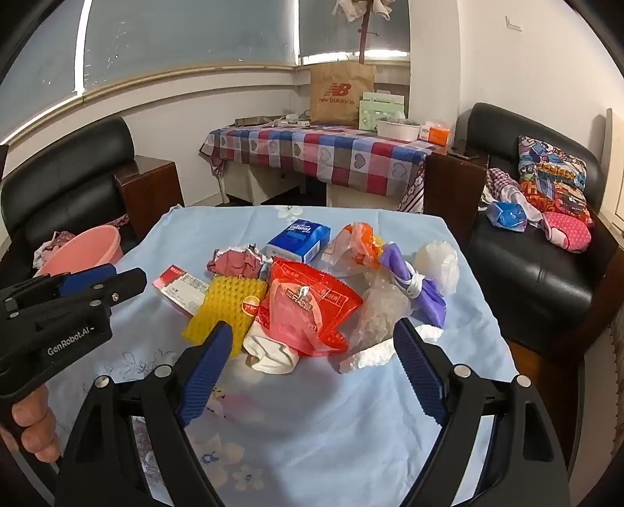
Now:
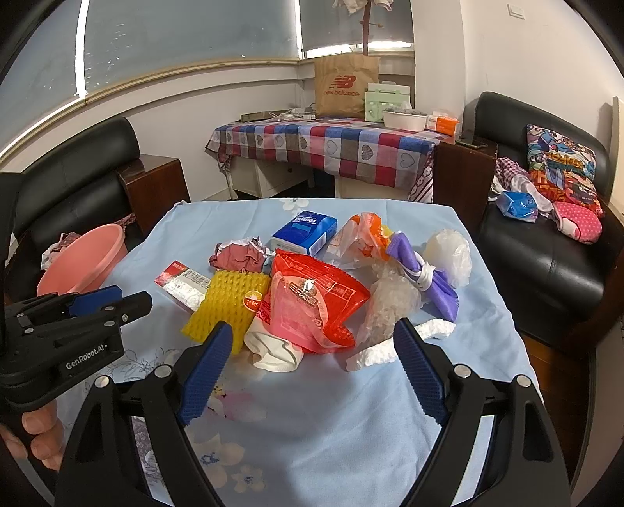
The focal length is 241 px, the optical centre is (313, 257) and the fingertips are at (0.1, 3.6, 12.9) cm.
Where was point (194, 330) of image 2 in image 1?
[194, 334]
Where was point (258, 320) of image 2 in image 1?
[257, 324]
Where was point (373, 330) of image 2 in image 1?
[365, 335]
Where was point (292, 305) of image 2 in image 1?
[289, 310]
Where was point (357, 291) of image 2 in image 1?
[350, 298]
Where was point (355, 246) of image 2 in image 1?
[348, 254]
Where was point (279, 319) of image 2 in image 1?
[277, 324]
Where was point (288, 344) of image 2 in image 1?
[285, 347]
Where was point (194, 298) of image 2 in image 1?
[192, 302]
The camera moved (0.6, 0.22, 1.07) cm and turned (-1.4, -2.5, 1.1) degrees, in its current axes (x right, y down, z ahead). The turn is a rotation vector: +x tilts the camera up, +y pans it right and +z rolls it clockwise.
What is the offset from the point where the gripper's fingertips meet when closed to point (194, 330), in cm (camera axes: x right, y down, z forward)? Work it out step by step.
In image 1: (194, 334)
Lens distortion: significant, but it mostly cancels in the depth
Without the rotation = (194, 334) rotated by (1.4, 2.5, -1.1) degrees = (209, 328)
Disparity in x = 209 - 194 = 15 px
Pixels from centre = 209 - 313 = -104 px
Depth = (focal length · move right - pixels from centre · move ahead) / disparity = (241 · 0.6 - (-104) · 1.07) / 15 = (144.6 - (-111.28)) / 15 = 255.88 / 15 = 17.1 cm
Right of the camera ≈ -9.6 cm
Down from the camera ≈ 6.0 cm
Offset = (right, down, depth) - fingertips = (-9.6, 6.0, 17.1) - (0.1, 3.6, 12.9) = (-9.7, 2.4, 4.2) cm
Would the fingertips close on that exact spot? no
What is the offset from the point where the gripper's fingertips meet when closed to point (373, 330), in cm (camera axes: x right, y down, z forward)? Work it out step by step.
In image 1: (365, 335)
Lens distortion: small
Without the rotation = (365, 335) rotated by (1.4, 2.5, -1.1) degrees = (377, 328)
Disparity in x = 377 - 373 = 4 px, too small to triangulate
Depth ≈ 17.2 cm
Right of the camera ≈ 4.5 cm
Down from the camera ≈ 5.6 cm
Offset = (right, down, depth) - fingertips = (4.5, 5.6, 17.2) - (0.1, 3.6, 12.9) = (4.4, 2.0, 4.3) cm
Would the fingertips close on that exact spot? no
